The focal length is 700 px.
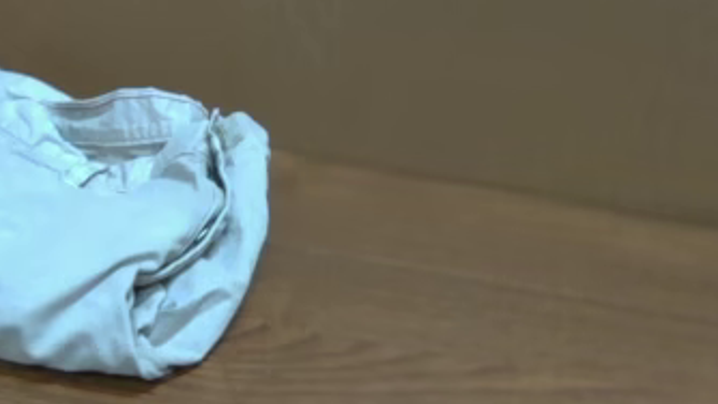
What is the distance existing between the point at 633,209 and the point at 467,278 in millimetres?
242

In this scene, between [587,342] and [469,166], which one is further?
[469,166]

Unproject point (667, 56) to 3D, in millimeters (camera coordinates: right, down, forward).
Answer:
(252, -118, 586)

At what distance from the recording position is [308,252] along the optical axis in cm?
48.2

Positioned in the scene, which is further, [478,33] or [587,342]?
[478,33]

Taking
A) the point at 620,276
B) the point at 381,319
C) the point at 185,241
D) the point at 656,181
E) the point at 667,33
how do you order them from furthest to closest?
1. the point at 656,181
2. the point at 667,33
3. the point at 620,276
4. the point at 381,319
5. the point at 185,241

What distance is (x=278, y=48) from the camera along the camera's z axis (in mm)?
591

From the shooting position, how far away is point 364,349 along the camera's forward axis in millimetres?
397

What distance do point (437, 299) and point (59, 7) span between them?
0.394 metres

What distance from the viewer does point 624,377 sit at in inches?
16.44

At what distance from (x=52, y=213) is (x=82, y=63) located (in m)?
0.274

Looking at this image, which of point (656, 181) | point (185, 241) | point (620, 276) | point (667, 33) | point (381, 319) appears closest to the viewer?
point (185, 241)

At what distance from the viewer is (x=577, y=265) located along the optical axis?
0.535 metres

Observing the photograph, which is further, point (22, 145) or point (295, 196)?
point (295, 196)

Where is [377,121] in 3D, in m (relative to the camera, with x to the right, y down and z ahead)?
(0.015, -0.069, 0.617)

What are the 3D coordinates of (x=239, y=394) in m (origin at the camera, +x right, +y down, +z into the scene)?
(-0.060, 0.097, 0.346)

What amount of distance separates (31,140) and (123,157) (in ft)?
0.195

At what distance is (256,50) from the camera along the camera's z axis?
1.943 feet

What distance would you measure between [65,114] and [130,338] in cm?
23.3

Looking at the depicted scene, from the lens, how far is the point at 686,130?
61.4 cm

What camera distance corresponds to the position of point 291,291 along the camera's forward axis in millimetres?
435

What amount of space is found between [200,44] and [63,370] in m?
0.333

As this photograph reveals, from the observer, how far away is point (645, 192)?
641mm
